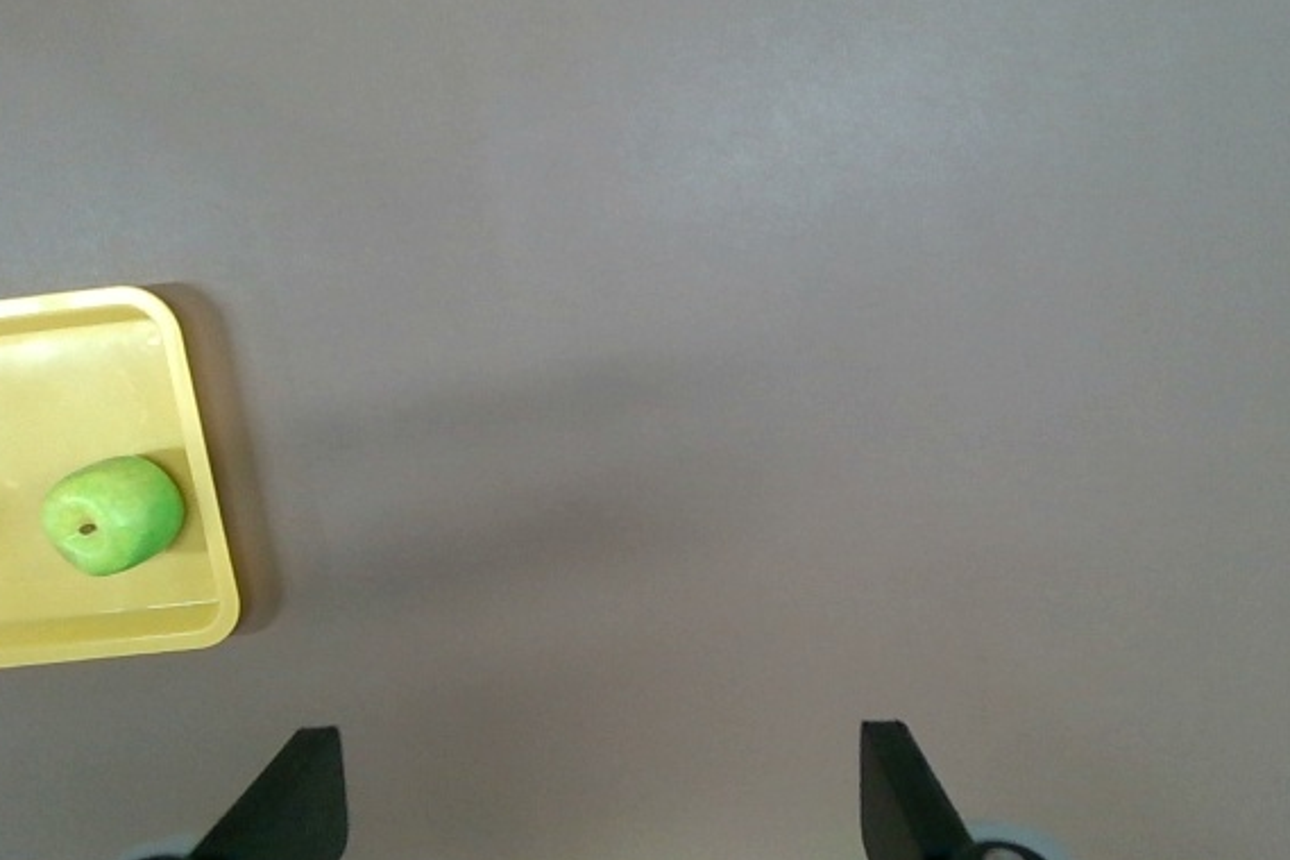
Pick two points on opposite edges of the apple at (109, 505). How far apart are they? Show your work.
Real size ≈ 7.5 cm
Edge pixels: (89, 465), (139, 564)
Apparent size = √((139 − 89)² + (564 − 465)²) = 111 px
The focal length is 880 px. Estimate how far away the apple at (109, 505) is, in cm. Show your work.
Depth = focal length × real size ÷ apparent size = 880 × 7.5 ÷ 111 = 59.5 cm
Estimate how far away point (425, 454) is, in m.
0.63
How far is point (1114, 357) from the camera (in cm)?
59.9
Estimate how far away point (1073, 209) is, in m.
0.58
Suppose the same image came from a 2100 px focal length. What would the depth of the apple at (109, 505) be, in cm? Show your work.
Depth = focal length × real size ÷ apparent size = 2100 × 7.5 ÷ 111 = 141.9 cm
